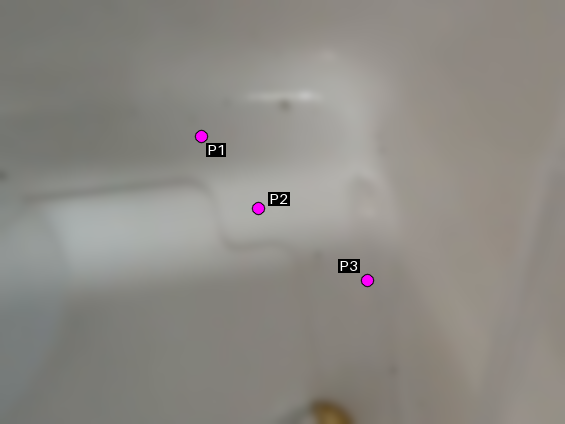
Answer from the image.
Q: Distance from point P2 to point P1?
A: Approximately 24 millimetres.
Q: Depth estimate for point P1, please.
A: Approximately 173 millimetres.
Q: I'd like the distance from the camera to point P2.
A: Approximately 173 millimetres.
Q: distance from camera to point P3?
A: Approximately 176 millimetres.
